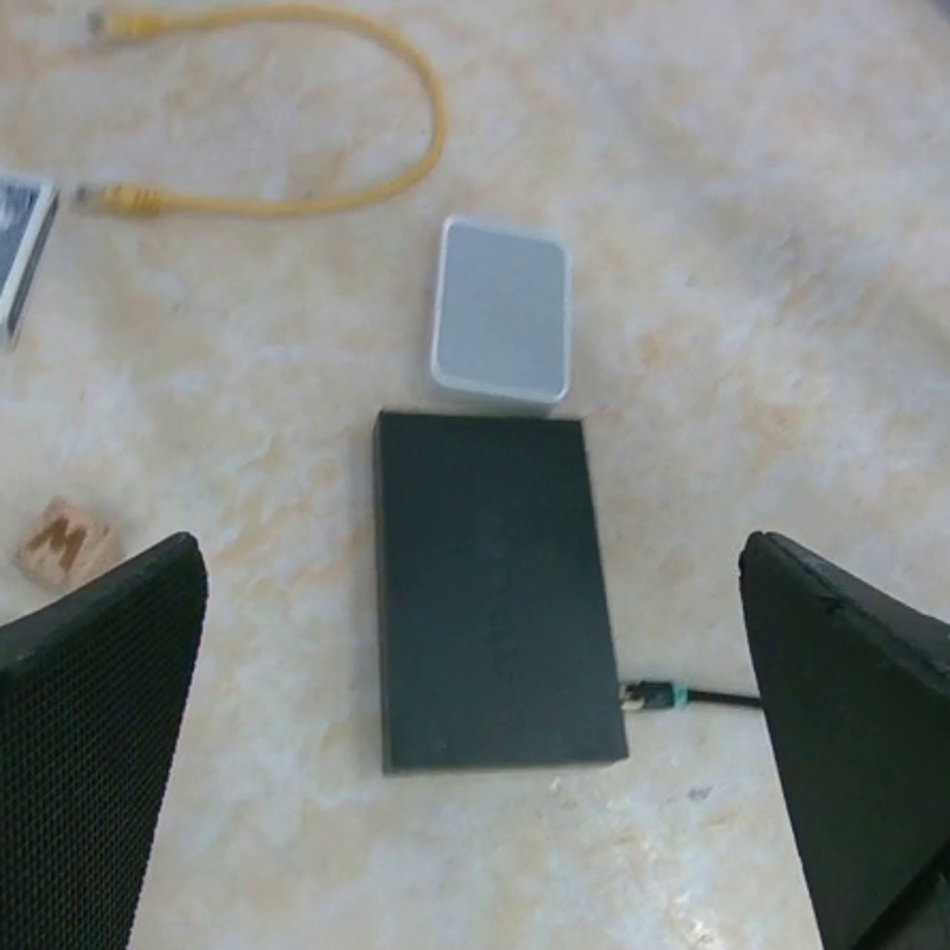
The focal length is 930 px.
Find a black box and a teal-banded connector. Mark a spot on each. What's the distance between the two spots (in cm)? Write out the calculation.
Black box: pixel (492, 586), depth ≈ 39.9 cm
Teal-banded connector: pixel (647, 694), depth ≈ 40.2 cm
Difference in the image plane ≈ 8.3 cm
Depth difference = 40.2 - 39.9 = 0.3 cm
Total distance = √(difference in the image plane² + depth difference²) = √(8.3² + 0.3²) = 8.3 cm
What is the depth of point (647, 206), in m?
0.557
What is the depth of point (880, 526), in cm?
48.9
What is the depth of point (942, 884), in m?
0.086
